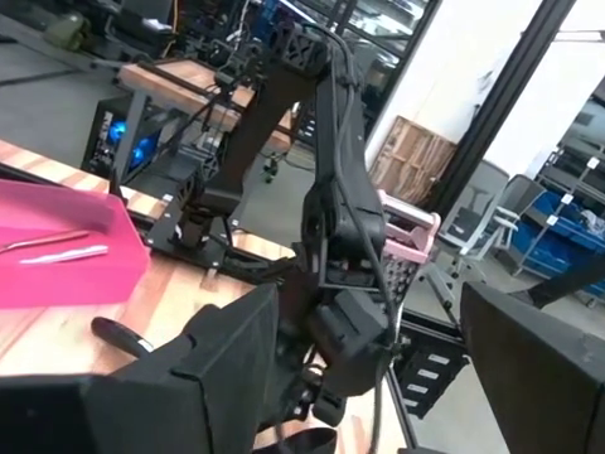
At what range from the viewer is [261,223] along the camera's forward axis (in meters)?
3.017

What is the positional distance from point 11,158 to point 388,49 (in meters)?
4.450

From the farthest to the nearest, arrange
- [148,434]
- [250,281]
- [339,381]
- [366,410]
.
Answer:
1. [250,281]
2. [366,410]
3. [339,381]
4. [148,434]

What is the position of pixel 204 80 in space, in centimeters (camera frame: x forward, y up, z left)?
(224.9, 79.0, 51.9)

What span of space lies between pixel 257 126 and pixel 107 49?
4.556 meters

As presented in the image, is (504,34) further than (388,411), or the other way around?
(504,34)

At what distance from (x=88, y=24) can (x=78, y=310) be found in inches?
182.35

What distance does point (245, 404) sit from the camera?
0.077 m

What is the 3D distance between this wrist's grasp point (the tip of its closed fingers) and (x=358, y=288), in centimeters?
26.2

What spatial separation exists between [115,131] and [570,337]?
261.8 cm

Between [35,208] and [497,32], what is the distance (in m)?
4.815

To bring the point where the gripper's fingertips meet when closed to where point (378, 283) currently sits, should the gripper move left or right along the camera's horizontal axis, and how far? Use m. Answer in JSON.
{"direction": "right", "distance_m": 0.052}

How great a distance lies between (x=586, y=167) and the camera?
4359 millimetres

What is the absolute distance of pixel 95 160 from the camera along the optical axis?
2462mm

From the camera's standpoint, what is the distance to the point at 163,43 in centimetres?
395.0

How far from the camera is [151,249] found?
2.216 ft

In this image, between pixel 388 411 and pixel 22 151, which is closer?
pixel 388 411

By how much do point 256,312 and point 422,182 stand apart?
16.950 ft

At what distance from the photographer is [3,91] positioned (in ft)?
10.191

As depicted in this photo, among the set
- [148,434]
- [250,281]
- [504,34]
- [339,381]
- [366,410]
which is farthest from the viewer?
[504,34]

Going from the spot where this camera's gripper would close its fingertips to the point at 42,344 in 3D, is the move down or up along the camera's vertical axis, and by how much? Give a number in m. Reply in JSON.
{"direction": "down", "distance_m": 0.106}

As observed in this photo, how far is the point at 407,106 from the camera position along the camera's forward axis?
15.159 ft

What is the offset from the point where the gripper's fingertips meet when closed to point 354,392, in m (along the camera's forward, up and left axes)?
(0.242, -0.124, -0.026)

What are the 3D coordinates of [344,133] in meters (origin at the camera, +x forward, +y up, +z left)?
(0.411, 0.095, -0.044)

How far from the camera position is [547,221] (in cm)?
409.8

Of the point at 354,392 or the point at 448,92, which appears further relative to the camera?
the point at 448,92

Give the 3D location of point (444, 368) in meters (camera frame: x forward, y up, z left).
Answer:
(0.814, -0.292, -0.293)
